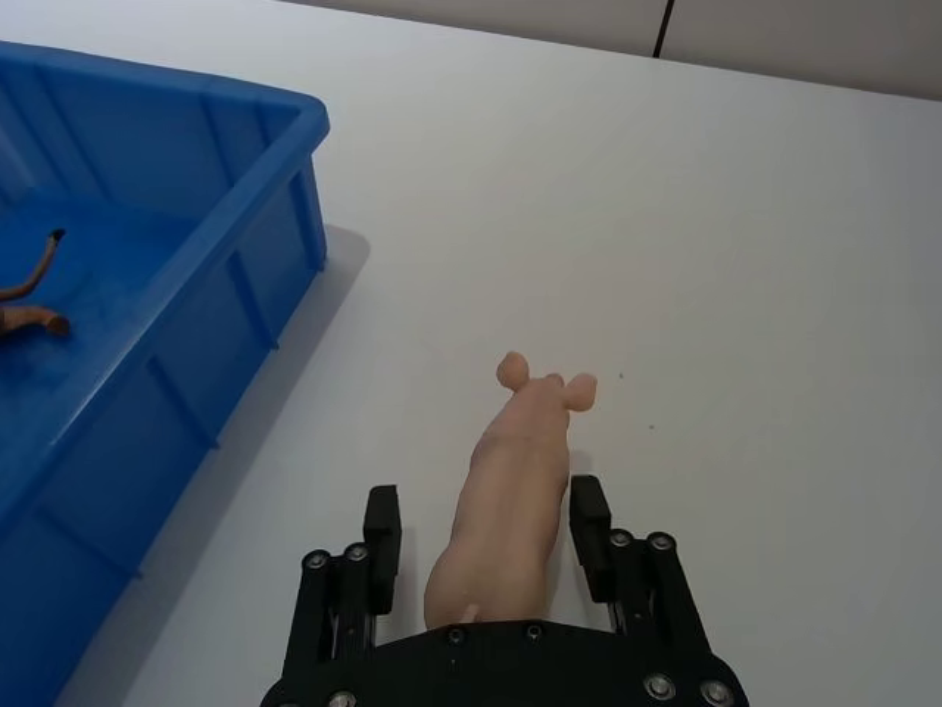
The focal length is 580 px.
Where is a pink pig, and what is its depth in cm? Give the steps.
Position in the image: (521, 442)
Edge pixels: (463, 487), (559, 516)
Size in pixels = √((559 − 463)² + (516 − 487)²) = 100 px
Physical size ≈ 2.9 cm
Distance from the camera = focal length × physical size / size in pixels = 580 × 2.9 / 100 = 16.8 cm
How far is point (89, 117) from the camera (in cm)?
24.5
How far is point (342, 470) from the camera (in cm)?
20.4
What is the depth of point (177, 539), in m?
0.186
